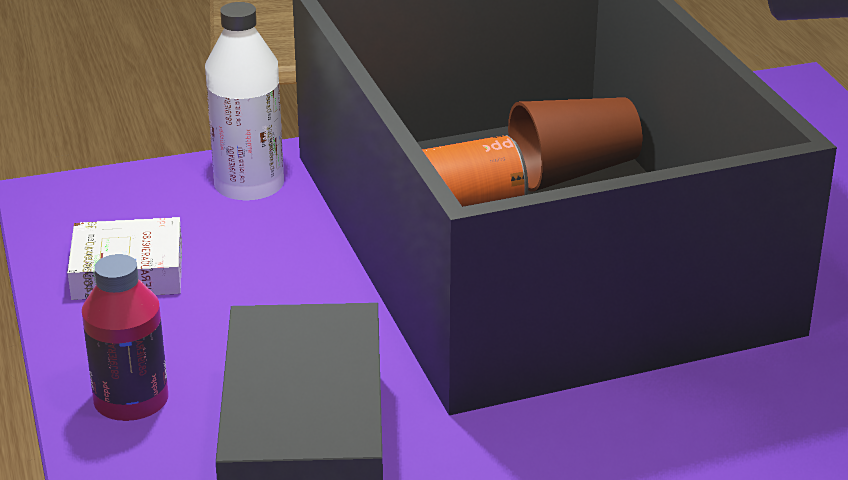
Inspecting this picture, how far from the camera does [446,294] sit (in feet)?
3.997

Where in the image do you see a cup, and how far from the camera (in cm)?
(574,137), 149.1 cm

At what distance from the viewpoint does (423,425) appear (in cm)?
125.9

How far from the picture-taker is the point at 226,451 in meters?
1.127

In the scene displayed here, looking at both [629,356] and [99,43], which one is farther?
[99,43]

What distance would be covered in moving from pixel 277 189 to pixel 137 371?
0.332 m

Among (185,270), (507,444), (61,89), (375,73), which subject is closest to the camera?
(507,444)

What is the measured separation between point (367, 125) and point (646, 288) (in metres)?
0.252

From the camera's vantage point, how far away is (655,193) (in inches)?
48.23

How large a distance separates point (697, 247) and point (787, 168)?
8.6cm

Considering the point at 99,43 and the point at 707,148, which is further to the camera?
the point at 99,43

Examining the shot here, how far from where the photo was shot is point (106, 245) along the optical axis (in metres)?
1.411

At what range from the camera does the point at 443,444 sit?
1.241m

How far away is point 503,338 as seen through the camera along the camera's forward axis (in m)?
1.248

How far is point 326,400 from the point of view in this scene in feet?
3.847

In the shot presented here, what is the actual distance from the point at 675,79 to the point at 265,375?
1.574 ft

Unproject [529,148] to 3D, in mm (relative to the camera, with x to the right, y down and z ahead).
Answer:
(95, -82, 1554)

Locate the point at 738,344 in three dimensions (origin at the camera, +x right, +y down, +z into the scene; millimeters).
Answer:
(242, 81, 1331)
